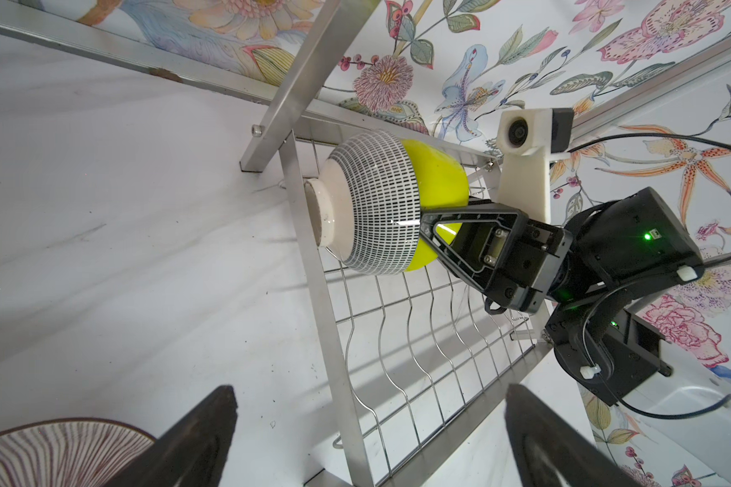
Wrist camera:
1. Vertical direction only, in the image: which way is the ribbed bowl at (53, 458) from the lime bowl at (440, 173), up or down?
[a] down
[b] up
a
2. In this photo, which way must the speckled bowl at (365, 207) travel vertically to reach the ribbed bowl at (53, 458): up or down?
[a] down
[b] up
a
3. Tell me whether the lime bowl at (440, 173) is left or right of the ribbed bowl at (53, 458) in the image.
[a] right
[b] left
a
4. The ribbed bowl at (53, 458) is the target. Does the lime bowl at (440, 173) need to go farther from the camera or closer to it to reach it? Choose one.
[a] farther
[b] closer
b
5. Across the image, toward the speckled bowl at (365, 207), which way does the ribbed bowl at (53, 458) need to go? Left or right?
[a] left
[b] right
b
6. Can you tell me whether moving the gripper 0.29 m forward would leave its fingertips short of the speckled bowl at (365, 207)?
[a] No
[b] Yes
a
